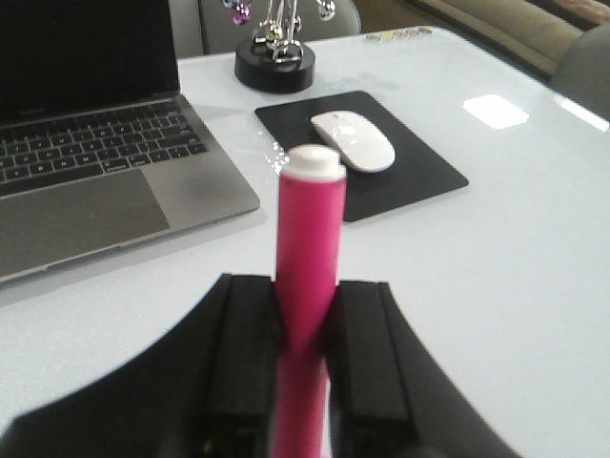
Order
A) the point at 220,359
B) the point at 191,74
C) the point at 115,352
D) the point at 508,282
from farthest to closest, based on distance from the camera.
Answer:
the point at 191,74 > the point at 508,282 > the point at 115,352 > the point at 220,359

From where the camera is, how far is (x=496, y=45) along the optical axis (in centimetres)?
118.3

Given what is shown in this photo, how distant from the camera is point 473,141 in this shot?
564 millimetres

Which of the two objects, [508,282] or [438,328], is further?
[508,282]

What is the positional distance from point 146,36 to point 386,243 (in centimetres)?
32.7

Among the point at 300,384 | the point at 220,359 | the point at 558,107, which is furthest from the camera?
the point at 558,107

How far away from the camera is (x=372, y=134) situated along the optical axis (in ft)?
1.655

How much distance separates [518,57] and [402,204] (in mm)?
886

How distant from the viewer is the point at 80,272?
0.355 meters

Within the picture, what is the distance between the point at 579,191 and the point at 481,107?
176mm

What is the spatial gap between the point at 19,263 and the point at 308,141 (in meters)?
0.297

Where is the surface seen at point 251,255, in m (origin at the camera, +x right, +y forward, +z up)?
(-0.046, 0.389, -0.040)

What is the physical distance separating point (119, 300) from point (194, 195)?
0.116 m

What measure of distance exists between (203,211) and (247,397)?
342 millimetres

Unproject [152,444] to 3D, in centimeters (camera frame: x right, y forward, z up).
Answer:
(-2.0, 6.1, -3.1)

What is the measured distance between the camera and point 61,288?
0.343 meters

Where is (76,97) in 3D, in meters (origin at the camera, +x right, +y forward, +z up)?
(-0.237, 0.487, 0.114)

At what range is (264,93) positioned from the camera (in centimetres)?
58.8

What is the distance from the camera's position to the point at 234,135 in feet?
1.677

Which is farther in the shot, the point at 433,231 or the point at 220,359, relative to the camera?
the point at 433,231

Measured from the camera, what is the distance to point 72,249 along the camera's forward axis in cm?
35.9

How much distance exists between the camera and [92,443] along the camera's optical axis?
60mm
